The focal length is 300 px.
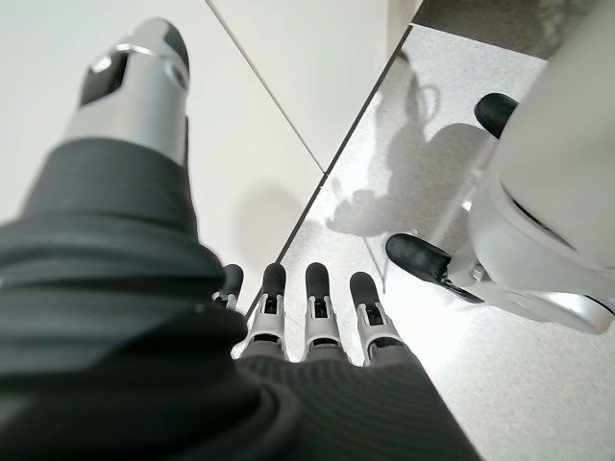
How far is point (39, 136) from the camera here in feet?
0.585

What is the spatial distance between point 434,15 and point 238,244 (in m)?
0.629

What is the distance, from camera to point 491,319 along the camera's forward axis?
547mm

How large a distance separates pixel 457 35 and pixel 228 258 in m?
0.640

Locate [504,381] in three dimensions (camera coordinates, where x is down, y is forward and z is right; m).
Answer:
(0.286, 0.529, 0.369)

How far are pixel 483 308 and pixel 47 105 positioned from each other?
0.657m

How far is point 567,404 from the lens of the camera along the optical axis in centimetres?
50.2

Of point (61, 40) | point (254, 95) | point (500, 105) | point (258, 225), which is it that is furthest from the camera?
point (500, 105)

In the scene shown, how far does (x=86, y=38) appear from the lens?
0.576ft

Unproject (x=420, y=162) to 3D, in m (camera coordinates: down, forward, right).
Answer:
(-0.102, 0.617, 0.270)

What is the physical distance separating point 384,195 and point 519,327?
0.318 metres

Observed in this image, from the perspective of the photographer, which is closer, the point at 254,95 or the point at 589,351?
the point at 254,95

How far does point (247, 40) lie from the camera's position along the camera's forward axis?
0.902 feet

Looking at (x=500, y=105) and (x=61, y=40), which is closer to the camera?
(x=61, y=40)

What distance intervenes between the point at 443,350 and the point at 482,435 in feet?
0.458

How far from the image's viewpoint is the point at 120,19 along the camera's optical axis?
0.186 metres

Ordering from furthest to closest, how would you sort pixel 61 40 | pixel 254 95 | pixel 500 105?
1. pixel 500 105
2. pixel 254 95
3. pixel 61 40

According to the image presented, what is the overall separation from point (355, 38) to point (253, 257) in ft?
1.171

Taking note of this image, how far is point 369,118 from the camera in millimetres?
654

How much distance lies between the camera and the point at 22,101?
165 millimetres

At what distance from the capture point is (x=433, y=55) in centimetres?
64.7

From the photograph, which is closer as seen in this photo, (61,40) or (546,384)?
(61,40)

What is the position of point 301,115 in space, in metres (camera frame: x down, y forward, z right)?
(-0.132, 0.410, 0.020)
